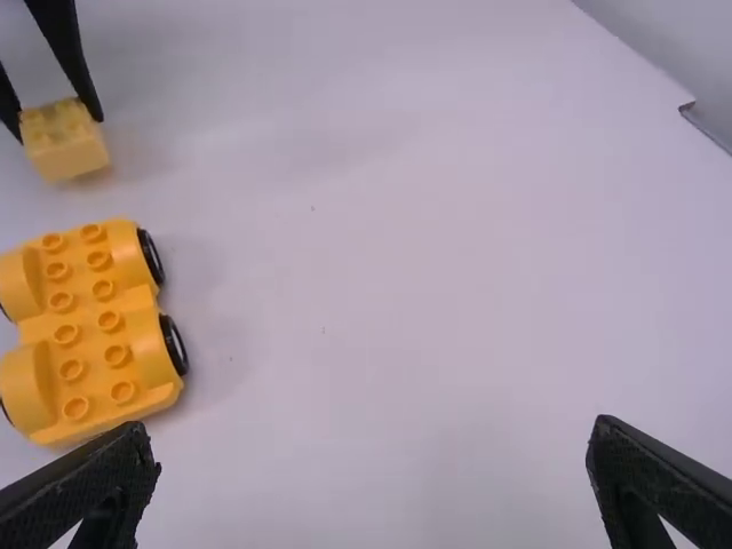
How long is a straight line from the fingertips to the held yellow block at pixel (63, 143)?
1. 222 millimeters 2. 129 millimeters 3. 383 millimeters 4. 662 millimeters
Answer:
1
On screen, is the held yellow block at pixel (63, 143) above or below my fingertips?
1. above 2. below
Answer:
1
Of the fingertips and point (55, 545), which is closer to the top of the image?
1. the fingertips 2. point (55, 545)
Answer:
1
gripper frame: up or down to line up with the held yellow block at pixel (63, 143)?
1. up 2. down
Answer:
1
